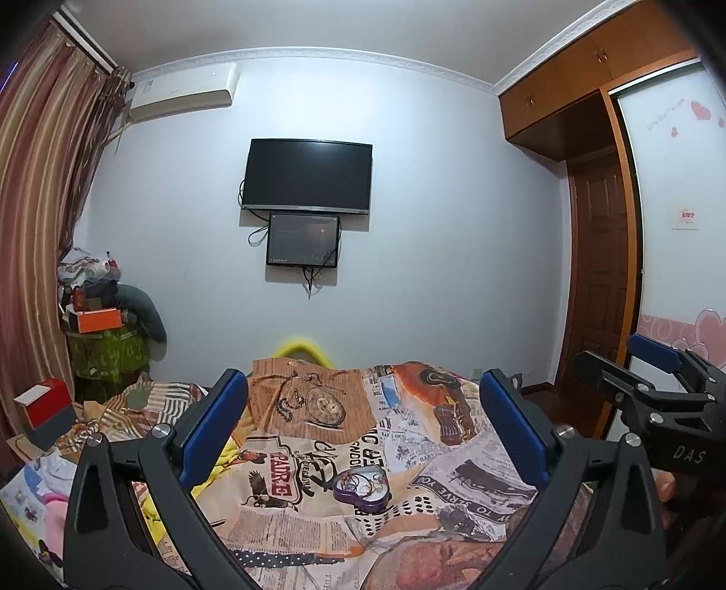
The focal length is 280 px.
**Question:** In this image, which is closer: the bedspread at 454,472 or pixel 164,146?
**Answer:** bedspread at 454,472

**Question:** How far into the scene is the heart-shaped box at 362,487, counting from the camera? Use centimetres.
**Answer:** 40.1

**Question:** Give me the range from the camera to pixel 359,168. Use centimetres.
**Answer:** 149.1

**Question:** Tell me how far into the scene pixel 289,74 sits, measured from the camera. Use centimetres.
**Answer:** 140.9

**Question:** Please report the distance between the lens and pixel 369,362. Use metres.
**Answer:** 1.675

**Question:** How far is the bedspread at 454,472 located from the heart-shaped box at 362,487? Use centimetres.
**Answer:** 17.2

